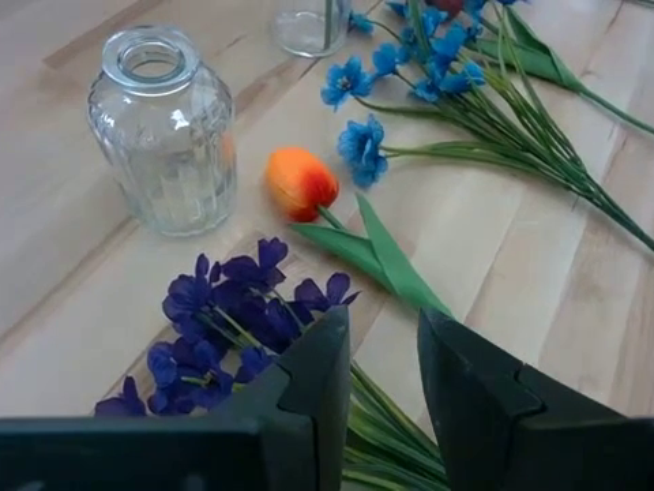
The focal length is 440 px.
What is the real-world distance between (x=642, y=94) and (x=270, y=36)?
31.8 cm

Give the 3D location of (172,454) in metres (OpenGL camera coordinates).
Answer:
(-0.012, -0.017, -0.036)

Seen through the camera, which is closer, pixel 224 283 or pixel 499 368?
pixel 499 368

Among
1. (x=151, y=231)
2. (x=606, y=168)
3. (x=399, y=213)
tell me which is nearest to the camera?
(x=151, y=231)

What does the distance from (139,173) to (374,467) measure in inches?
6.40

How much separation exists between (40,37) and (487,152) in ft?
1.005

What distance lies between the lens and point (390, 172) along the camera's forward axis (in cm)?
28.7

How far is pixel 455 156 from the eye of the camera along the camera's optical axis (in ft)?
0.977

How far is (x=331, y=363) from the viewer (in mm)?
75

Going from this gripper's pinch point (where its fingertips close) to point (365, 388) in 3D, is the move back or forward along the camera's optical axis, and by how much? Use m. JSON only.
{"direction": "forward", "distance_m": 0.097}

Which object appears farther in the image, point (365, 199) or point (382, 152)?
point (382, 152)

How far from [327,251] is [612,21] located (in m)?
0.390

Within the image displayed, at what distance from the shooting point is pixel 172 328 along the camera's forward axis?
0.668 ft

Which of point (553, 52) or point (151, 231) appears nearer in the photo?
point (151, 231)

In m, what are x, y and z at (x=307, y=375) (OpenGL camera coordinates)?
(-0.003, -0.021, -0.070)

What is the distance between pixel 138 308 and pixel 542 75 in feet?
1.134

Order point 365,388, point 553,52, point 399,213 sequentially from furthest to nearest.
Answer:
point 553,52, point 399,213, point 365,388

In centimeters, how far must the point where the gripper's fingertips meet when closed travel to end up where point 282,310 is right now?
10.6

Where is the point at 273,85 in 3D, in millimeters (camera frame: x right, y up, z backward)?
(-37, 110, -306)

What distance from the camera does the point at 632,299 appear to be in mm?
269

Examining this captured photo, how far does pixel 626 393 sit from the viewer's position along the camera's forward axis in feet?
0.785

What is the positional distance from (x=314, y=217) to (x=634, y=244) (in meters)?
0.221

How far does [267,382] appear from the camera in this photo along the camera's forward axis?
68mm

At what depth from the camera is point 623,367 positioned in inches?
9.69

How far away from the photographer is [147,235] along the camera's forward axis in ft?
0.793

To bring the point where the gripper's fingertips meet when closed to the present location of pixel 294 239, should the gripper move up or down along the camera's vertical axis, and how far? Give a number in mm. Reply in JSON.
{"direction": "up", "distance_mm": 24}

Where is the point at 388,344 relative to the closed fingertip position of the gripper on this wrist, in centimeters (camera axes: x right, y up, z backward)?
(1.8, -3.2, -12.4)
